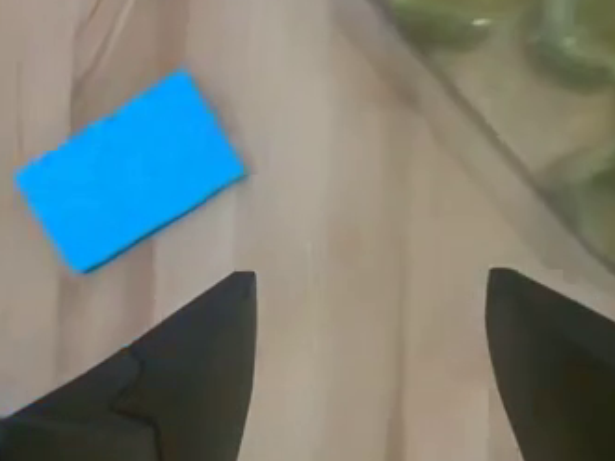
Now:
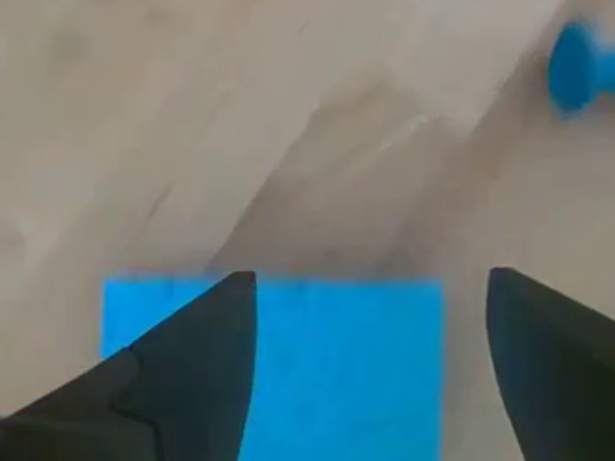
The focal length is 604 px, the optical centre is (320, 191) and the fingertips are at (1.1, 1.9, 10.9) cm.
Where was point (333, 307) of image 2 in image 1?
[136, 115]
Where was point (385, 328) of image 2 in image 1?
[168, 109]
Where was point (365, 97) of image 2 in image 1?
[96, 5]
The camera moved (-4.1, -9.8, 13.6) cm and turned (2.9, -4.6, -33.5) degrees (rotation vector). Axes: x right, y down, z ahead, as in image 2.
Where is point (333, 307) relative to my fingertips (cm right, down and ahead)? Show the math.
In image 1: (136, 115)
Lens distortion: small
Corrected for the turn = (136, 115) rotated by (-2.9, 4.6, 33.5) degrees = (248, 72)
Disparity in y = 72 − 307 = -235 px
Pixels from centre = 72 − 191 = -119 px
Depth = (focal length × move down − pixels from centre × move ahead) ÷ disparity = (604 × (-9.8) − (-119) × 13.6) ÷ (-235) = (-5919.2 − (-1618.4)) ÷ (-235) = -4300.8 ÷ (-235) = 18.3 cm
Right of the camera = (x − centre x) × depth ÷ focal length = (333 − 320) × 18.3 ÷ 604 = 0.4 cm
Down from the camera = (y − centre y) × depth ÷ focal length = (307 − 191) × 18.3 ÷ 604 = 3.5 cm
Offset = (right, down, depth) − fingertips = (0.4, 3.5, 18.3) − (1.1, 1.9, 10.9) = (-0.7, 1.6, 7.4) cm
Is that point where the fingertips would close? no
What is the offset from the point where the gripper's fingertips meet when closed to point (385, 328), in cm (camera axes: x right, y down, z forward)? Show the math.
In image 1: (168, 109)
Lens distortion: small
Corrected for the turn = (168, 109) rotated by (-2.9, 4.6, 33.5) degrees = (277, 84)
Disparity in y = 84 − 328 = -244 px
Pixels from centre = 84 − 191 = -107 px
Depth = (focal length × move down − pixels from centre × move ahead) ÷ disparity = (604 × (-9.8) − (-107) × 13.6) ÷ (-244) = (-5919.2 − (-1455.2)) ÷ (-244) = -4464 ÷ (-244) = 18.3 cm
Right of the camera = (x − centre x) × depth ÷ focal length = (385 − 320) × 18.3 ÷ 604 = 2.0 cm
Down from the camera = (y − centre y) × depth ÷ focal length = (328 − 191) × 18.3 ÷ 604 = 4.2 cm
Offset = (right, down, depth) − fingertips = (2.0, 4.2, 18.3) − (1.1, 1.9, 10.9) = (0.9, 2.3, 7.4) cm
Is that point where the fingertips would close? no
